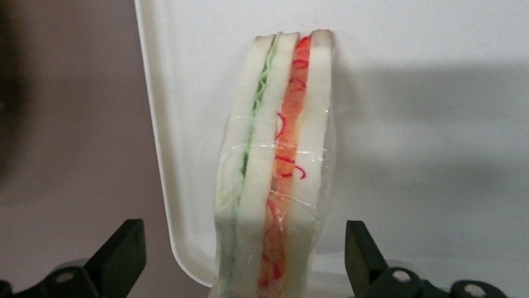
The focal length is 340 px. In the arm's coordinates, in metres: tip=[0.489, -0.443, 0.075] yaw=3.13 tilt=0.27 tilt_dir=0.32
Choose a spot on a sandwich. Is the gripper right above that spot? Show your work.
Sandwich: at (275, 181)
Where the gripper would land: (248, 224)
Error right in the image ≈ 0.015 m
Error up in the image ≈ 0.024 m
Image right, in the arm's axes = (cos(yaw), sin(yaw)) = (cos(3.13), sin(3.13)) = (-1.000, 0.012)
Image up, in the arm's axes = (-sin(yaw), cos(yaw)) = (-0.012, -1.000)
Move = error right × image right + error up × image up = 0.015 × (-1.000, 0.012) + 0.024 × (-0.012, -1.000) = (-0.015, -0.024) m
Goal = tip + move = (0.489, -0.443) + (-0.015, -0.024) = (0.474, -0.467) m
Length of the move = √((-0.015)² + (-0.024)²) = 0.028 m
Lined up (within 0.02 m)? 0.028 ≥ 0.02, so no
